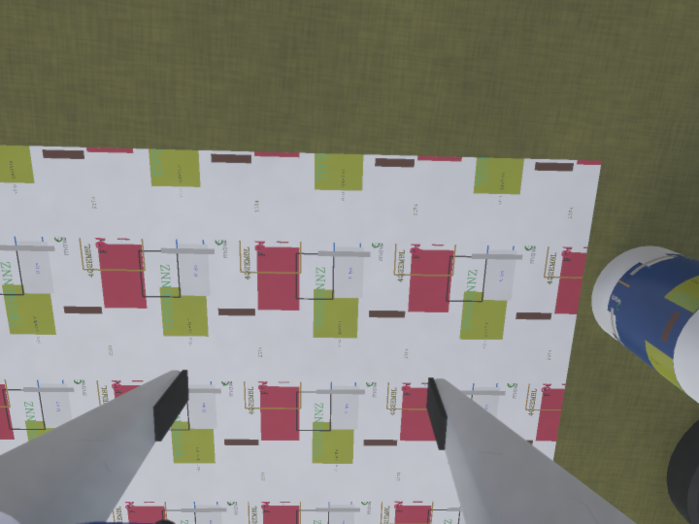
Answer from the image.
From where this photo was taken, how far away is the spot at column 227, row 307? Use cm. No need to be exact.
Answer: Maybe 24 cm.
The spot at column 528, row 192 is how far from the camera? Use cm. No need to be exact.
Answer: Estimated at 23 cm.
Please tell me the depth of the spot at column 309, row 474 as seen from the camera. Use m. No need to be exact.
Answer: Depth: 0.27 m.
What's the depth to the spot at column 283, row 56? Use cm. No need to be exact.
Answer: The camera is 21 cm from the spot at column 283, row 56.
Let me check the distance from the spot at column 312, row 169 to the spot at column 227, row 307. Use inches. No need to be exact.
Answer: Looks like 3 in.
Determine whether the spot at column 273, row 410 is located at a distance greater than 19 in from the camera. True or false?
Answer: False
